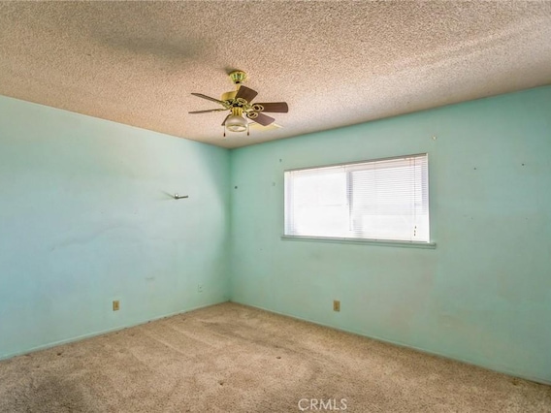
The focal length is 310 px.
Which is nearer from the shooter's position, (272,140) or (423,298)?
(423,298)

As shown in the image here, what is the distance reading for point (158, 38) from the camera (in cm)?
180

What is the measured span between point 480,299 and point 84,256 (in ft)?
12.7

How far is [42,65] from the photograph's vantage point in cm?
212

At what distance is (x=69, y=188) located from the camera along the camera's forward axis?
10.1 feet

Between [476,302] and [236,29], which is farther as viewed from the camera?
[476,302]

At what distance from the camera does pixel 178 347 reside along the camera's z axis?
118 inches

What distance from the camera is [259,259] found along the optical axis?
442cm

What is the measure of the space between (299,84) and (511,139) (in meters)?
1.87

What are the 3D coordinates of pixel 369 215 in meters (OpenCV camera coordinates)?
(1.03, 0.10, 3.44)

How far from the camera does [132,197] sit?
3.61 m

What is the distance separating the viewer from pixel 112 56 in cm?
200

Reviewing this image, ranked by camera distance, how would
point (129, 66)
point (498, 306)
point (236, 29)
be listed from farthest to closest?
1. point (498, 306)
2. point (129, 66)
3. point (236, 29)

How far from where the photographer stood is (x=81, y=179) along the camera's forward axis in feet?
10.4

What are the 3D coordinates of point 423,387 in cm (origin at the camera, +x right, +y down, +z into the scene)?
(113, 139, 239)

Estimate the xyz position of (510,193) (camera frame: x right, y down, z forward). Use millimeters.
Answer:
(1994, -111, 2677)

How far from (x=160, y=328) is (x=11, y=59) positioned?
2.87 m

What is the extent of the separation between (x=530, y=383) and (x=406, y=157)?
2.13m

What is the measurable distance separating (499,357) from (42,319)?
416 cm

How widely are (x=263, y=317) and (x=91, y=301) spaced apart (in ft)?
6.61

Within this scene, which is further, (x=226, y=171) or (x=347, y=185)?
(x=226, y=171)

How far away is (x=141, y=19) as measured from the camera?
5.36 ft

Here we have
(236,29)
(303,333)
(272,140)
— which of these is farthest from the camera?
(272,140)
